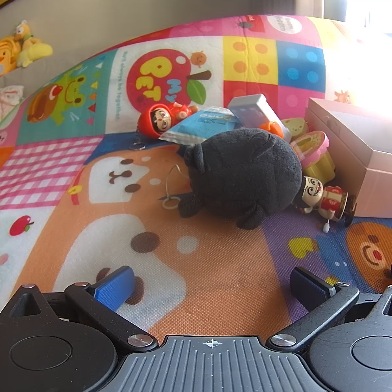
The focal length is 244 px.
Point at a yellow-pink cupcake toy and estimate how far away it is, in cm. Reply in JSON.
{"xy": [316, 151], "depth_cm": 19.6}
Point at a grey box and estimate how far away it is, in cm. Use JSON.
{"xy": [251, 109], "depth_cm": 24.5}
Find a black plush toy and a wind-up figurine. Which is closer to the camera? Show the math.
Black plush toy: pixel (243, 175), depth ~ 15.9 cm
Wind-up figurine: pixel (324, 198), depth ~ 19.1 cm
Depths: 15.9 < 19.1
Answer: black plush toy
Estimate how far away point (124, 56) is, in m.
0.363
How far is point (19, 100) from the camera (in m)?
0.722
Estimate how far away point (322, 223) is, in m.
0.199
